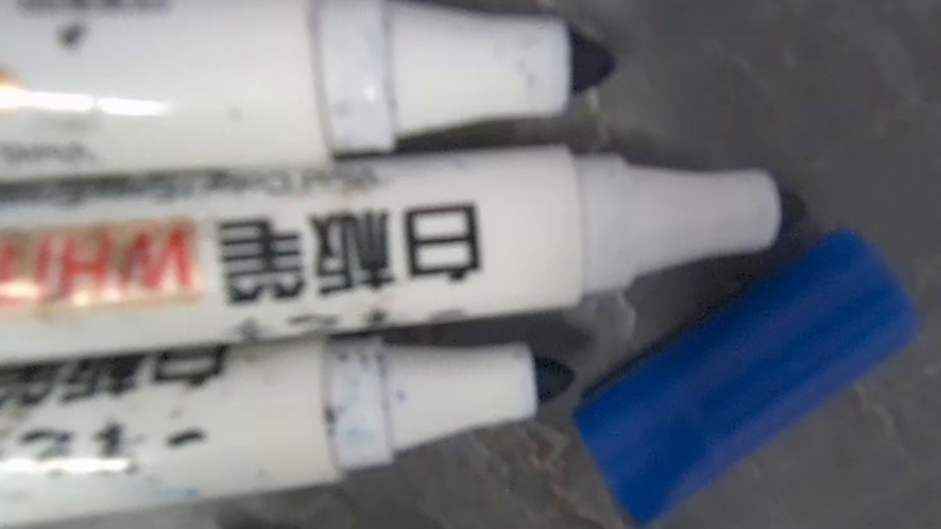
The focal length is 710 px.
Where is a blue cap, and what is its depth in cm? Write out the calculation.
Position in the image: (714, 394)
Opposite edges: (602, 472), (891, 270)
Apparent size = √((891 − 602)² + (472 − 270)²) = 353 px
True size ≈ 3.4 cm
Depth = focal length × true size / apparent size = 710 × 3.4 / 353 = 6.8 cm
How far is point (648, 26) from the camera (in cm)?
6.6
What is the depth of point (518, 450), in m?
0.08
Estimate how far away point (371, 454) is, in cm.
6.6
